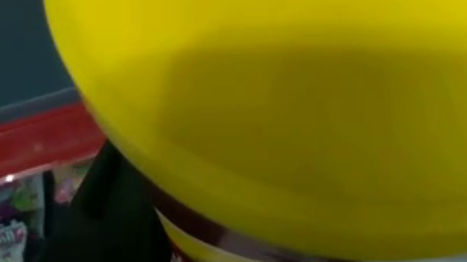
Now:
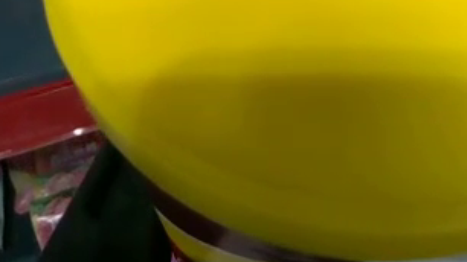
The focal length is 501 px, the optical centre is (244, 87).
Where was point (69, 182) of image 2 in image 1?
hidden
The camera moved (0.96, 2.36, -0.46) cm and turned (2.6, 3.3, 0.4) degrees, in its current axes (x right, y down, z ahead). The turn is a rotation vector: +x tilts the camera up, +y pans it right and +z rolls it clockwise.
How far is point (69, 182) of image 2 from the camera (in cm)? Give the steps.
In image 1: hidden, so can't triangulate
Estimated depth ≈ 69.9 cm
